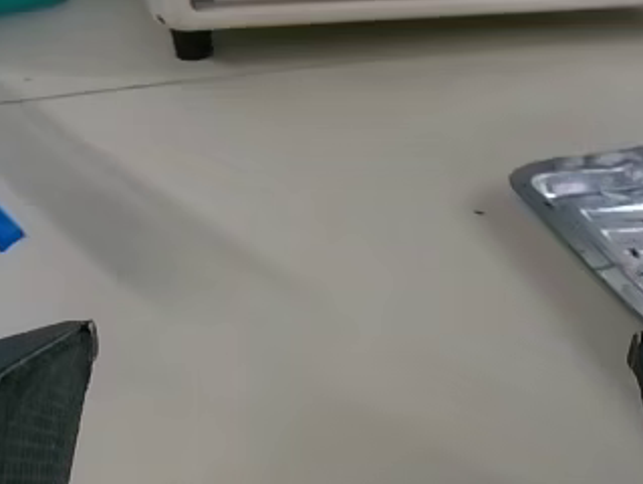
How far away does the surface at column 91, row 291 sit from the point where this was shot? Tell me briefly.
Approximately 22.7 cm.
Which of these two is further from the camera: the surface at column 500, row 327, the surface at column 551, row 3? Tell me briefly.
The surface at column 551, row 3 is farther.
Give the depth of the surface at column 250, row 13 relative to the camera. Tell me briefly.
34.8 cm.
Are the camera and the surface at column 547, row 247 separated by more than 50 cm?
No.
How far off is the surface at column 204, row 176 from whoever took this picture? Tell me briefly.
Somewhere near 28.6 cm.
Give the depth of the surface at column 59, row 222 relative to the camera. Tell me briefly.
It's about 25.6 cm away.
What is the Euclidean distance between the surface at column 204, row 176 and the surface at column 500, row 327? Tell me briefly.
Estimated: 12.1 cm.
